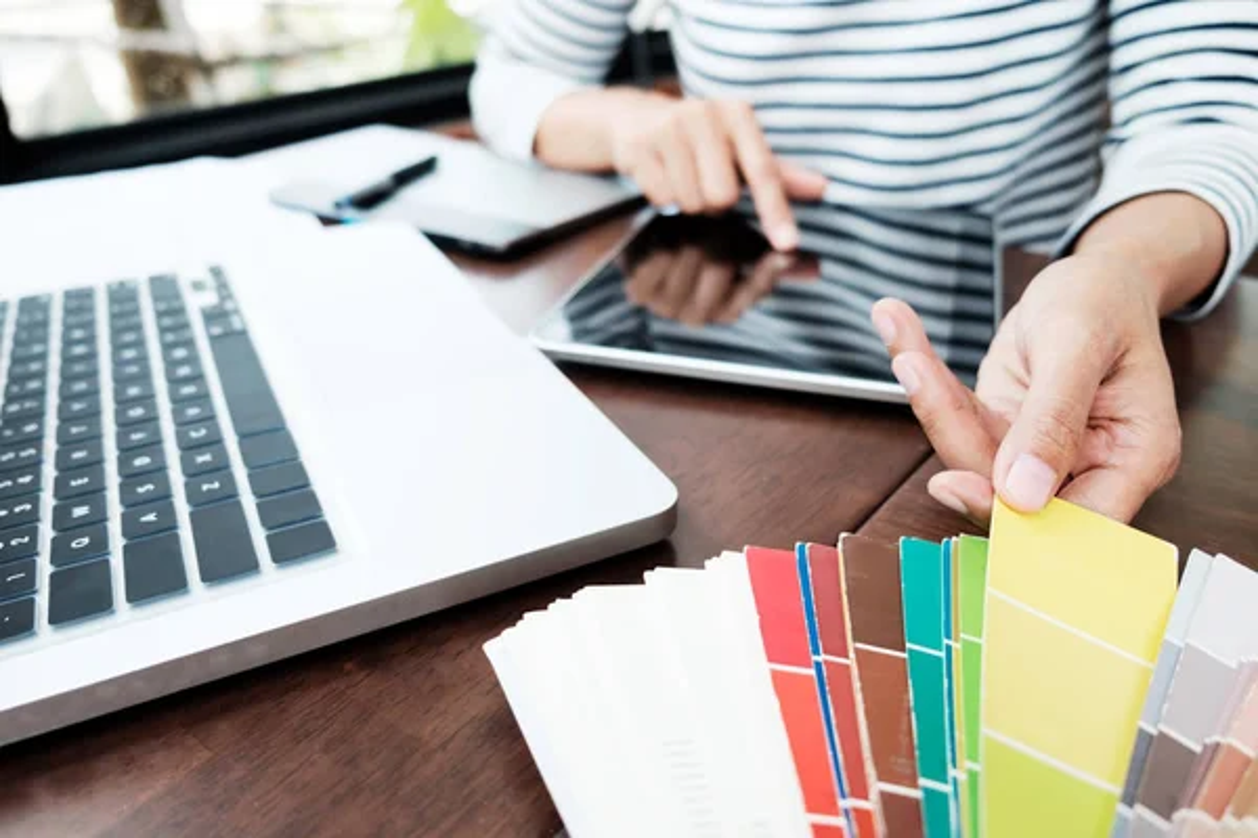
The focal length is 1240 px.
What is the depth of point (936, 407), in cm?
48.1
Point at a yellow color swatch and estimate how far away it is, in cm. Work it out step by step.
Position in the image: (1061, 694)
Endpoints: (988, 627), (1129, 753)
Size in pixels = sqrt((1129 - 988)^2 + (753 - 627)^2) = 189 px
Real size: about 5.7 cm
Distance = focal length * real size / size in pixels = 1240 * 5.7 / 189 = 37.4 cm
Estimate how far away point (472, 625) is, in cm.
44.8
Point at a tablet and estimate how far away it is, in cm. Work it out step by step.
Position in the image: (785, 300)
Endpoints: (537, 325), (999, 283)
Size in pixels = sqrt((999 - 537)^2 + (325 - 283)^2) = 464 px
Real size: about 23.5 cm
Distance = focal length * real size / size in pixels = 1240 * 23.5 / 464 = 62.8 cm
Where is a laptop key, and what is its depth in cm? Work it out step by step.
Position in the image: (246, 386)
Endpoints: (227, 336), (261, 432)
Size in pixels = sqrt((261 - 227)^2 + (432 - 336)^2) = 102 px
Real size: about 4.3 cm
Distance = focal length * real size / size in pixels = 1240 * 4.3 / 102 = 52.3 cm
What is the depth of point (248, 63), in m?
1.107
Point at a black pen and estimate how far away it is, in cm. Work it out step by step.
Position in the image: (386, 185)
Endpoints: (338, 208), (435, 162)
Size in pixels = sqrt((435 - 338)^2 + (208 - 162)^2) = 107 px
Real size: about 6.8 cm
Distance = focal length * real size / size in pixels = 1240 * 6.8 / 107 = 78.8 cm
